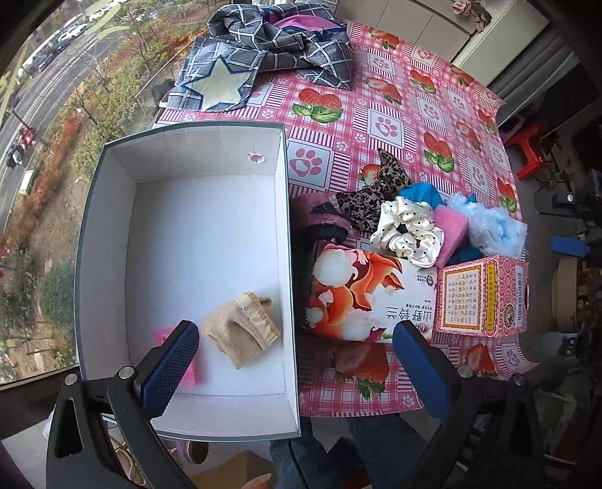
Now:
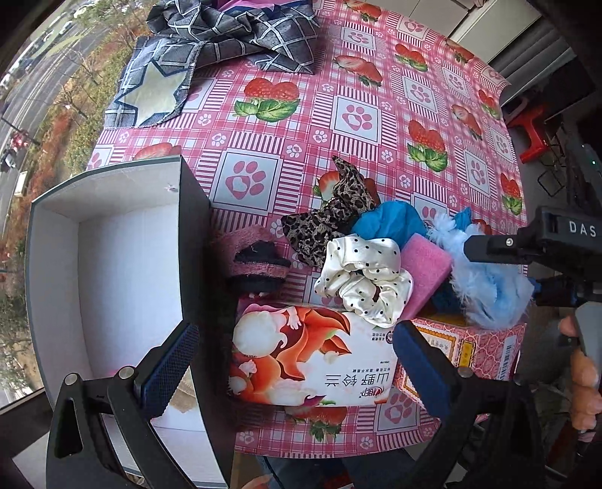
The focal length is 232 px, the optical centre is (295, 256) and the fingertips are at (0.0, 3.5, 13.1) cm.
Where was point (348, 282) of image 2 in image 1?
[396, 235]
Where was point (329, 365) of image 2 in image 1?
[389, 298]
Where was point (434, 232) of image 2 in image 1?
[451, 206]
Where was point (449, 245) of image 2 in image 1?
[463, 211]
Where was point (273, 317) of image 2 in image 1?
[346, 254]
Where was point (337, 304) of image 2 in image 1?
[388, 253]
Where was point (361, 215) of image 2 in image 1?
[399, 191]
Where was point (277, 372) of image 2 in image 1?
[350, 302]
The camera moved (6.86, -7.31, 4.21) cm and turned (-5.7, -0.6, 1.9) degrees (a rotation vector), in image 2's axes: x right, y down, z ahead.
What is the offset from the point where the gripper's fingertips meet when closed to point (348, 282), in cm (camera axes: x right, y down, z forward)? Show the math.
Same point in image 1: (396, 235)
Lens distortion: small
Corrected for the turn = (396, 235) rotated by (5.7, 0.6, -1.9) degrees = (399, 208)
Disparity in y = 208 - 282 = -74 px
Pixels from centre = 208 - 256 = -48 px
Depth = (focal length · move down - pixels from centre · move ahead) / disparity = (232 · (-7.31) - (-48) · 4.21) / (-74) = (-1695.92 - (-202.08)) / (-74) = -1493.84 / (-74) = 20.2 cm
Right of the camera ≈ 4.8 cm
Down from the camera ≈ 2.3 cm
Offset = (right, down, depth) - fingertips = (4.8, 2.3, 20.2) - (0.0, 3.5, 13.1) = (4.8, -1.2, 7.1) cm
Is that point where the fingertips would close? no
